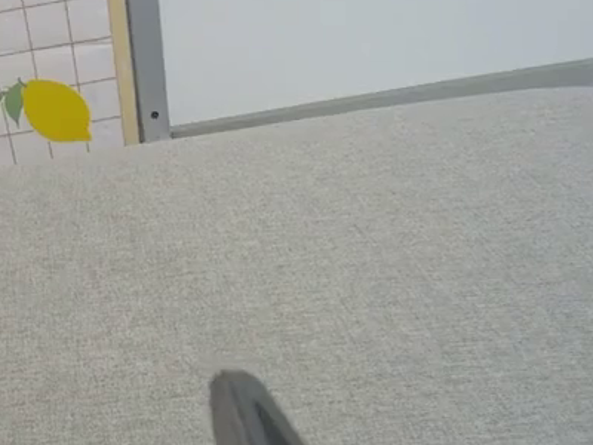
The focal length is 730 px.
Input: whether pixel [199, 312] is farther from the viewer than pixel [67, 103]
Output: No.
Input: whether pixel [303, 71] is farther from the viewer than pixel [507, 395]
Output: Yes.
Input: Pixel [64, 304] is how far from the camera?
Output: It's roughly 293mm from the lens.
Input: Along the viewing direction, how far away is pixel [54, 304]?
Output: It's roughly 292mm from the lens.
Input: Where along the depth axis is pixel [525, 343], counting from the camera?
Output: That's 286mm.
